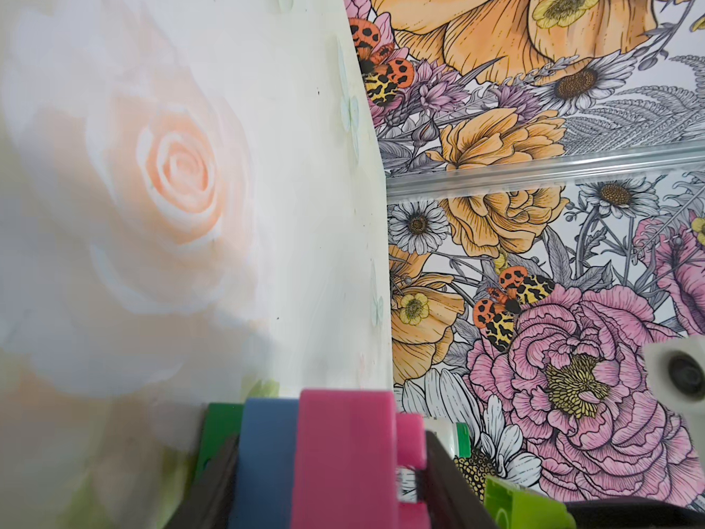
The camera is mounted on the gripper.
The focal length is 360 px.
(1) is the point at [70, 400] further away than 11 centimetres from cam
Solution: Nope
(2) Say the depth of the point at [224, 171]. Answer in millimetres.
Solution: 124 millimetres
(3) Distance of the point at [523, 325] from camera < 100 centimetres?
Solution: Yep
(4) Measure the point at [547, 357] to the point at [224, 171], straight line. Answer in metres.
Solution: 0.67 metres
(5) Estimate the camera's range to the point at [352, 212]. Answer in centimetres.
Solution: 35 centimetres
